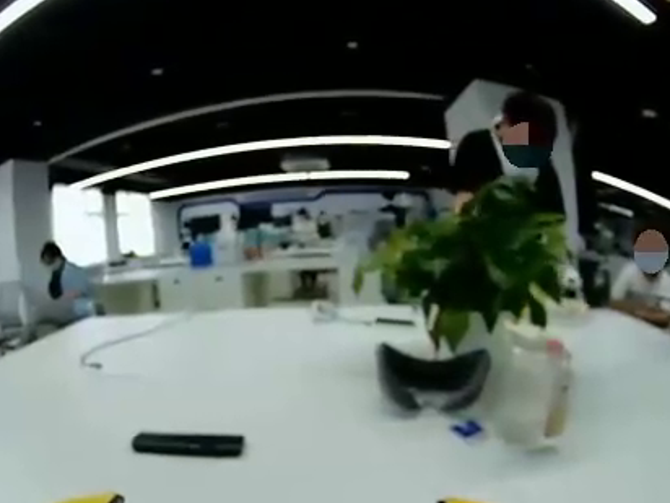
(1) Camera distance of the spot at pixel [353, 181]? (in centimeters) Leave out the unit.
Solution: 497
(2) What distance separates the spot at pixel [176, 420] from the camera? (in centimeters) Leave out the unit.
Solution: 41
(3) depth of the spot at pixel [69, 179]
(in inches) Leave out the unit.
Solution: 147
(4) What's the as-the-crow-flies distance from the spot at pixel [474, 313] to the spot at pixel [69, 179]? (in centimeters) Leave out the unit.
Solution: 519
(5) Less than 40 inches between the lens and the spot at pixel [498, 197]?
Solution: Yes
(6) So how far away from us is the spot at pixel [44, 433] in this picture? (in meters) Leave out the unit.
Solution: 0.32
